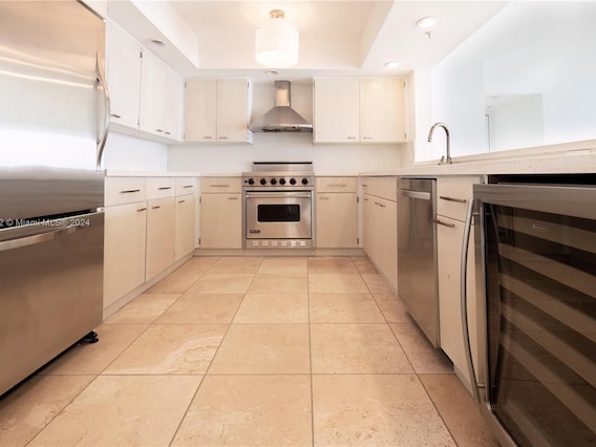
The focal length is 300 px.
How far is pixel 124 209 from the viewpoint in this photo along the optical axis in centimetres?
199

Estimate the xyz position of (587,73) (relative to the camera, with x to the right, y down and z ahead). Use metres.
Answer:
(2.88, -1.49, 3.02)

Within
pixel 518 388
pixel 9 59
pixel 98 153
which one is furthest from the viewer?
pixel 98 153

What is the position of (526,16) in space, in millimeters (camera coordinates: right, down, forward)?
(2098, -1908, 2778)

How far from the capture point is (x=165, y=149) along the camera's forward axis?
397 cm

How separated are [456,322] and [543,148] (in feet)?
3.27

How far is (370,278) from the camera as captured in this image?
109 inches

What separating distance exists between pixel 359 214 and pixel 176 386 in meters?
2.86

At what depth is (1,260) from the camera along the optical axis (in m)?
1.04

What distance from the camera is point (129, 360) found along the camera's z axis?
55.8 inches

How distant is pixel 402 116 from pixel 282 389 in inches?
138

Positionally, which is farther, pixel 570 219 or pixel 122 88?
pixel 122 88

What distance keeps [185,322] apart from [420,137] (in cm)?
314

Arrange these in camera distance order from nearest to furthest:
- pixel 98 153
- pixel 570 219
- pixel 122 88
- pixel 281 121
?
pixel 570 219 < pixel 98 153 < pixel 122 88 < pixel 281 121

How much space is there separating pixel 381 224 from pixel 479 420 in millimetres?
1717

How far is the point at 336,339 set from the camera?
5.36 feet

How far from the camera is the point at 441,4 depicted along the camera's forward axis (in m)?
2.23

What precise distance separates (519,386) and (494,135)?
3684 millimetres

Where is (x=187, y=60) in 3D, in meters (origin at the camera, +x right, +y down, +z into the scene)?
(-1.23, -1.80, 3.25)

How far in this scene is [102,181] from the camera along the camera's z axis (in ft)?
5.14

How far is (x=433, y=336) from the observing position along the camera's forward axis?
56.8 inches

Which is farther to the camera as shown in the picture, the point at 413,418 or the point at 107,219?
the point at 107,219

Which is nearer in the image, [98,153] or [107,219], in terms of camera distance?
[98,153]
